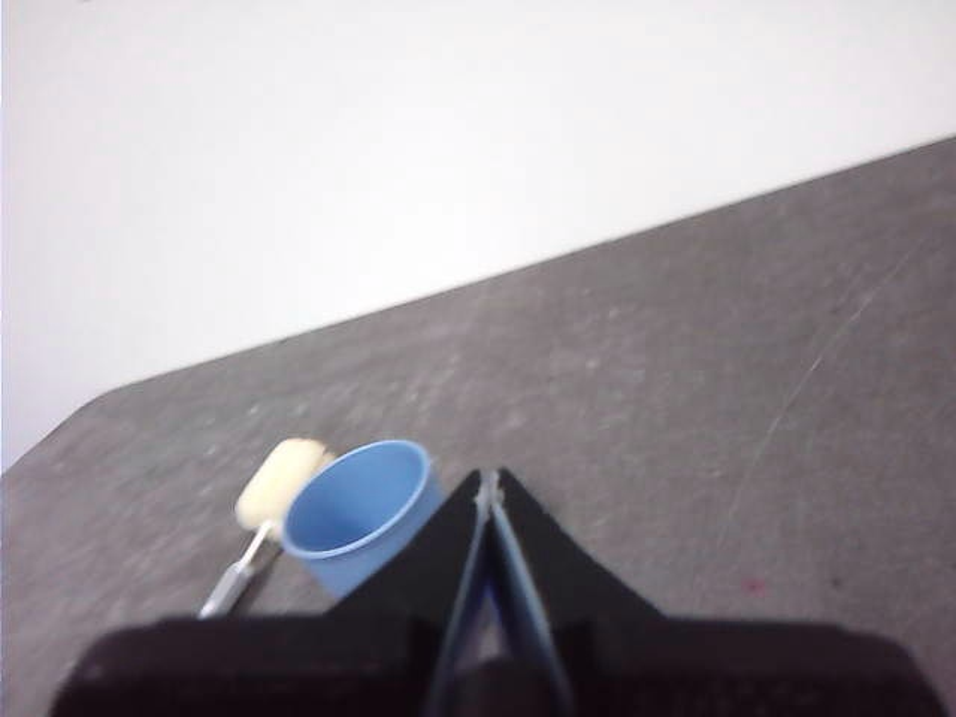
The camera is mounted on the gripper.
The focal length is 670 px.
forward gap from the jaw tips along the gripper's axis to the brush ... 334 mm
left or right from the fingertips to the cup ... Left
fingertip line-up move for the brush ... Left by 169 mm and down by 222 mm
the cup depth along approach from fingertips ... 206 mm
